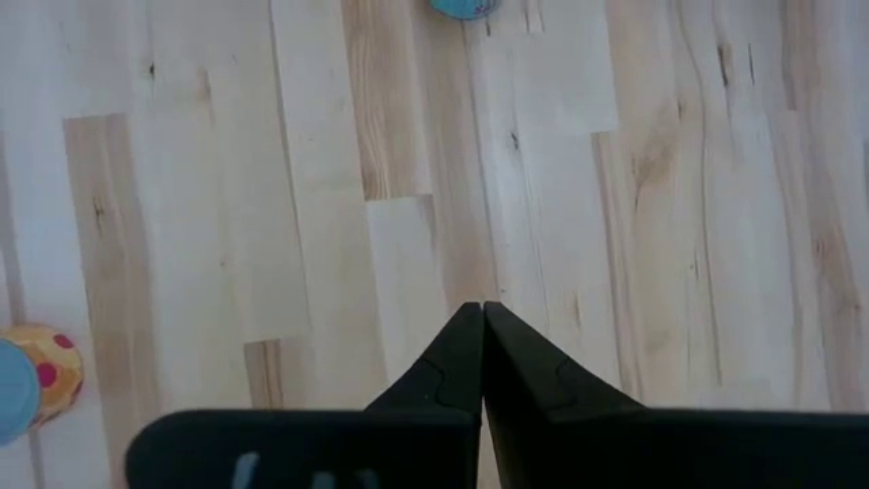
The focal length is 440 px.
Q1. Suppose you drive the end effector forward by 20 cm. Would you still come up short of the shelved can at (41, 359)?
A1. No.

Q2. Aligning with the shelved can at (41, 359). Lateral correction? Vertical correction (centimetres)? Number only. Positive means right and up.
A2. [-24.4, -9.5]

